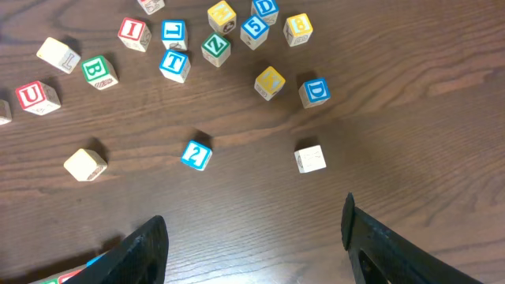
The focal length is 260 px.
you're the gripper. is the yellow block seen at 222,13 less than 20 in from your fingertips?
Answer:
yep
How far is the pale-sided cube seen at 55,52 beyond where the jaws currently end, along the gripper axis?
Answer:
about 27.6 cm
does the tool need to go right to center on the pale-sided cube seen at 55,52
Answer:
nope
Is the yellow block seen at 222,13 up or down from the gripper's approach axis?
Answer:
up
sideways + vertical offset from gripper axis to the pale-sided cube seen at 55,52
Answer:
25.6 cm to the left / 3.9 cm up
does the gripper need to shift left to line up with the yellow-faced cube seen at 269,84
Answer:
nope
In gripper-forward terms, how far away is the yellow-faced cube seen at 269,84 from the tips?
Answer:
about 27.5 cm
